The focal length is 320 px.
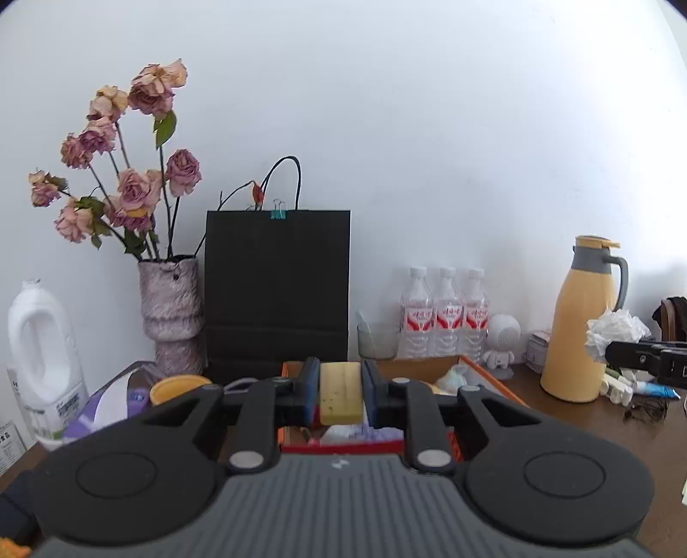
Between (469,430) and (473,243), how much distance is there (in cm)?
62.9

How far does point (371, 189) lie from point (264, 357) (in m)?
0.38

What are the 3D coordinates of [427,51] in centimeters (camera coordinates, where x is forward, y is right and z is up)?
(56.2, 19.4, 53.3)

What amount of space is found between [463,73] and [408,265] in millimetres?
469

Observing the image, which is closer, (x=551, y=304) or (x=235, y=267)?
(x=235, y=267)

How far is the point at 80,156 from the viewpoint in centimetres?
38.2

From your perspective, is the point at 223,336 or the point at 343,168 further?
the point at 343,168

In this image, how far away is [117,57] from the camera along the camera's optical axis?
0.52 m

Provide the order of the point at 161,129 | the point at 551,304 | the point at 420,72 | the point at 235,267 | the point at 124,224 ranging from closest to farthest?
the point at 161,129 < the point at 124,224 < the point at 235,267 < the point at 420,72 < the point at 551,304

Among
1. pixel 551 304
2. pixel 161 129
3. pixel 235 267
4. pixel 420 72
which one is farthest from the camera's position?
pixel 551 304

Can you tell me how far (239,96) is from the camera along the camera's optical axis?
0.57 meters

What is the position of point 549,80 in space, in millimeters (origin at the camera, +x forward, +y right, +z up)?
(572, 542, 537)

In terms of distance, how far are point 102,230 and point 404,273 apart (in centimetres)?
59.0

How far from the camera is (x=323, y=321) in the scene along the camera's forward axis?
21.15 inches

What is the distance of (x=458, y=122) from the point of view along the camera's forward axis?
0.59 meters

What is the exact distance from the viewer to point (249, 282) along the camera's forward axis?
529 millimetres

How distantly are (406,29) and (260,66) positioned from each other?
342 mm

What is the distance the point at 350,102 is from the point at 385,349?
0.50 metres

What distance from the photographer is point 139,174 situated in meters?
0.40

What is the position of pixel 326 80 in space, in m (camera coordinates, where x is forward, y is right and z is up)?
(0.571, -0.032, 0.433)

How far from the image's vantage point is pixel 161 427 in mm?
65

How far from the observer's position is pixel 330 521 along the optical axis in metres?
0.04
